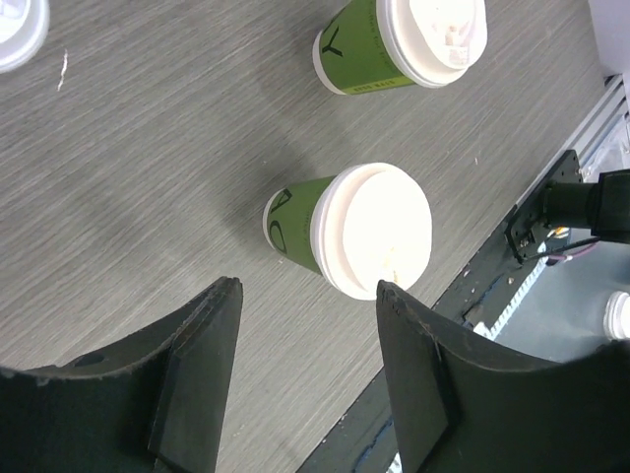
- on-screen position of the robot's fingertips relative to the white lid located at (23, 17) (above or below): Below.
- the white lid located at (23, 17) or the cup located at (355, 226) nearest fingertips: The cup.
